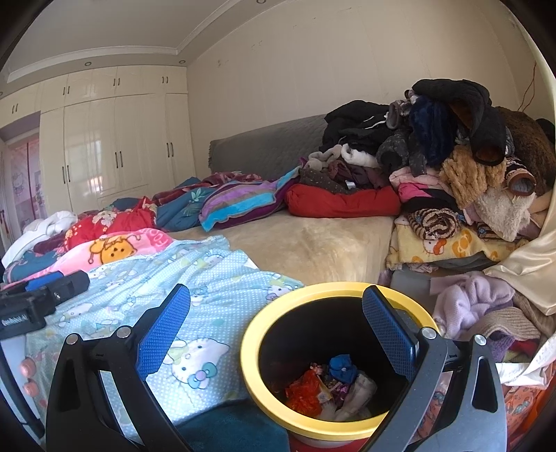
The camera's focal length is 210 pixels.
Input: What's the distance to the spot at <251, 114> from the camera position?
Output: 210.4 cm.
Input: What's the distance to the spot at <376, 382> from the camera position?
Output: 30.1 cm.
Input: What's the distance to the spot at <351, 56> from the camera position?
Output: 125.6 cm.
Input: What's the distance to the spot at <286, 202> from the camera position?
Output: 99.5 cm.
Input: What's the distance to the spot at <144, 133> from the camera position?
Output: 235.3 cm.
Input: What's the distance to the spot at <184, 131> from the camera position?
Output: 283.5 cm.
